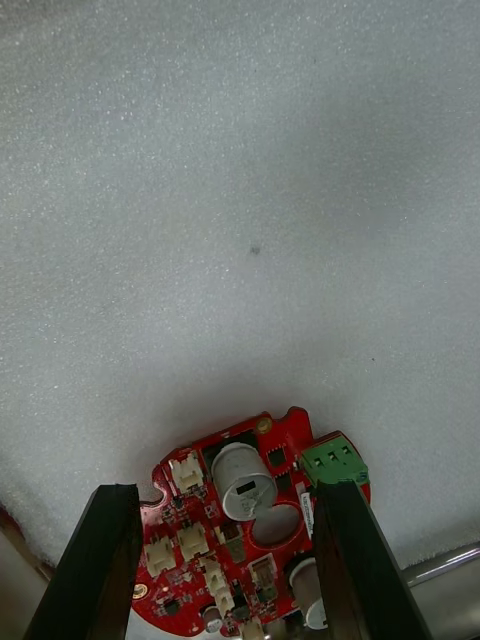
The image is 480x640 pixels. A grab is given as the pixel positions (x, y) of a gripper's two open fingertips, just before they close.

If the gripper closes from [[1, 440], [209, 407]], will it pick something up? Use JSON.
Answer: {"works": false, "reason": "misses"}

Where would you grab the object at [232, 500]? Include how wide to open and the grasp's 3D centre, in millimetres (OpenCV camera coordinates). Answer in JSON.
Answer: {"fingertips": [[210, 422], [226, 519]], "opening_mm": 36, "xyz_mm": [-3, 49, 117]}

